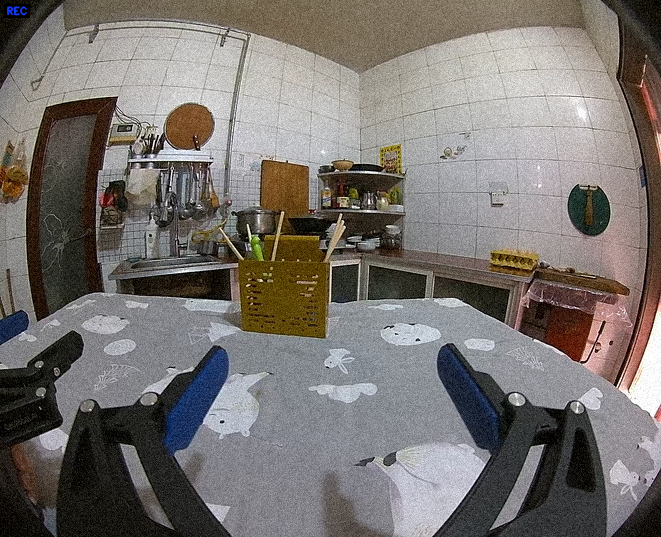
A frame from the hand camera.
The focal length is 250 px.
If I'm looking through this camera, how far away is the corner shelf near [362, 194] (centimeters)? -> 216.6
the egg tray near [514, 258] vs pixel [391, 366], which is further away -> egg tray near [514, 258]
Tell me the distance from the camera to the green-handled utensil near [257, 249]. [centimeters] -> 46.6
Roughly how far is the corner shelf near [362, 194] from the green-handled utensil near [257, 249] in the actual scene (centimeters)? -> 185.9
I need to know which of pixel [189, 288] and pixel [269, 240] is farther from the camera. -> pixel [189, 288]
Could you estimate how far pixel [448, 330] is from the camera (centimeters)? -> 44.1
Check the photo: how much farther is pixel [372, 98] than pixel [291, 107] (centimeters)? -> 34.1
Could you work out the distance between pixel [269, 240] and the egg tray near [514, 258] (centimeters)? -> 137.8
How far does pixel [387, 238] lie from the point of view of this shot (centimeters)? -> 209.6
